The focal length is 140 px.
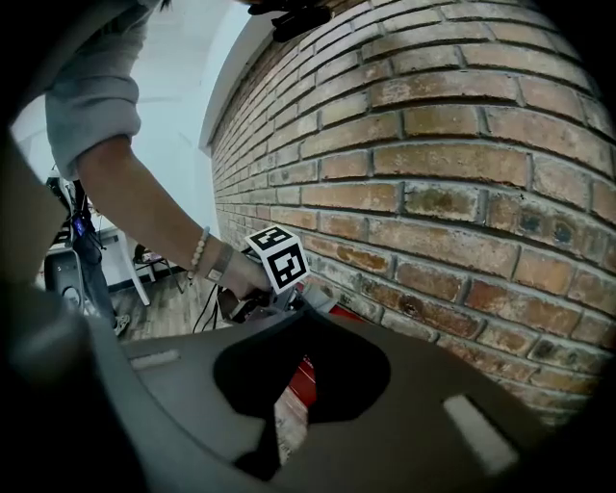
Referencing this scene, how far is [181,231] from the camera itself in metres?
0.143

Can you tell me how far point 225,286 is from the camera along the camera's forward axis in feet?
0.624

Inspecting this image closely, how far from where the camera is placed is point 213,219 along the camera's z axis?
57.84 inches

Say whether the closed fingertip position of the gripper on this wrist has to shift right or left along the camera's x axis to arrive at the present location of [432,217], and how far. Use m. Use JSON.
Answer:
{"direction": "right", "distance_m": 0.184}

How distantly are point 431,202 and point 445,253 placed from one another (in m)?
0.077

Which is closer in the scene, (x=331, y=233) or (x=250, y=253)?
(x=250, y=253)

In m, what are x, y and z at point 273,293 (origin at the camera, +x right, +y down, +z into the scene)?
(-0.050, 0.071, 0.198)

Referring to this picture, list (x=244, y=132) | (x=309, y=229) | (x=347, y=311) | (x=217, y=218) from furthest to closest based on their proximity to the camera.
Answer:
(x=217, y=218) > (x=244, y=132) > (x=309, y=229) > (x=347, y=311)

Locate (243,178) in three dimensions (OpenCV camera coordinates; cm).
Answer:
(-32.9, -32.3, 65.5)

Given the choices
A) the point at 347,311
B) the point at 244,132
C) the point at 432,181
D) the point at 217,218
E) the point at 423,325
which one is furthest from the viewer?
the point at 217,218

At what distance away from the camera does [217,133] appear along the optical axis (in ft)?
3.222

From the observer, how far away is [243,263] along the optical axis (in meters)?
0.195

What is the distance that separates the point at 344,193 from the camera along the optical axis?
0.901ft

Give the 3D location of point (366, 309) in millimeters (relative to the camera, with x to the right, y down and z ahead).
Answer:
(127, 147, 295)

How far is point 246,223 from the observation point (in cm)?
72.8

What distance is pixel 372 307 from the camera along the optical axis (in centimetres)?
28.3

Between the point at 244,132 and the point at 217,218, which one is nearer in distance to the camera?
the point at 244,132

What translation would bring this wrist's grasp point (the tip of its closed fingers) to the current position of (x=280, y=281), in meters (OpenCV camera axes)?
(-0.033, 0.001, 0.091)

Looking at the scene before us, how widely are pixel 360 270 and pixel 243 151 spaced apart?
0.722m

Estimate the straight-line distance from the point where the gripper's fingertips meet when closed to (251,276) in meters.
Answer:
0.118

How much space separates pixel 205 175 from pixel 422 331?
1.987 metres

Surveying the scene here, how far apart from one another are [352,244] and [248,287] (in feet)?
0.679

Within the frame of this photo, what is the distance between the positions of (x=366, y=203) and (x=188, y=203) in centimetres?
180.1

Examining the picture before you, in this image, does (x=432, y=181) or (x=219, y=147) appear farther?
(x=219, y=147)

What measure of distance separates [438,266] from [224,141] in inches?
49.84

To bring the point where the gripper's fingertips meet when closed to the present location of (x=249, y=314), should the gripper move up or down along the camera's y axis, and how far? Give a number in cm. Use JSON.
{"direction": "down", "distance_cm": 5.8}

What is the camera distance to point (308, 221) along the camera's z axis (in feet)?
1.219
